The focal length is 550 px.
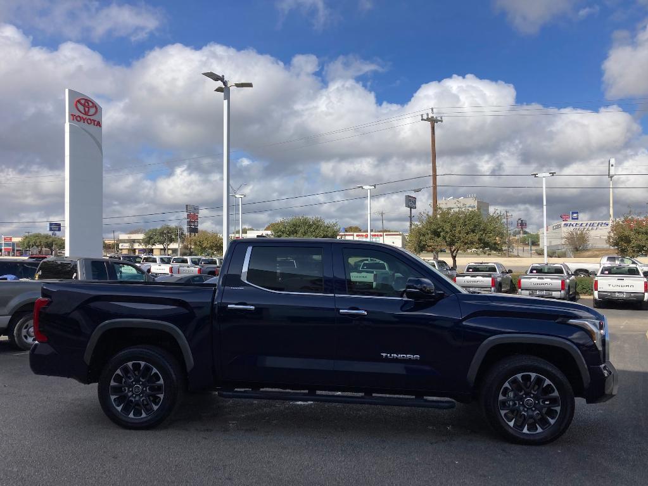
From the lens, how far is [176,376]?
17.8 ft

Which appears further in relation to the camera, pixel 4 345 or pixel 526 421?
pixel 4 345

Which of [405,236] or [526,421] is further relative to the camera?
[405,236]

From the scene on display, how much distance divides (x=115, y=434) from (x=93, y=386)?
2.24 m

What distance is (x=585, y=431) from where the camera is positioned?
217 inches

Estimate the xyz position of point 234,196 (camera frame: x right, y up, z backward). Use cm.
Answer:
(-698, 366, -4298)

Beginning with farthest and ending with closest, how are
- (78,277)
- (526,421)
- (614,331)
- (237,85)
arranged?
(237,85) > (614,331) > (78,277) > (526,421)

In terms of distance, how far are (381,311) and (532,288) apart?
16191 mm

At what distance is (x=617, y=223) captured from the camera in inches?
1460

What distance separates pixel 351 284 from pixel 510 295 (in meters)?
1.68

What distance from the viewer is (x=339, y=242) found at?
5586mm

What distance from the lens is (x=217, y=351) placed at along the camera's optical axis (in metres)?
5.34

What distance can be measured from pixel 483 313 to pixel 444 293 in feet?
1.31

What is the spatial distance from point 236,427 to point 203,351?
36.1 inches

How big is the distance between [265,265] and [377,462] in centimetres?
214

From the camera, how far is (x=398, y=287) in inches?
210

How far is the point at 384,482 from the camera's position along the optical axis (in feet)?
13.9

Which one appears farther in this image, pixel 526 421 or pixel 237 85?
pixel 237 85

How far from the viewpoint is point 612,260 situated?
34894mm

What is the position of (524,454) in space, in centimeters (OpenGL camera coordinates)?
(178, -187, -488)

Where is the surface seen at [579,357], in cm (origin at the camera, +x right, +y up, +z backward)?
(231, -103, -498)

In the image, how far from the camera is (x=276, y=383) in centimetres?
532

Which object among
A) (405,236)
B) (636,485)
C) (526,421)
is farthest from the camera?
(405,236)
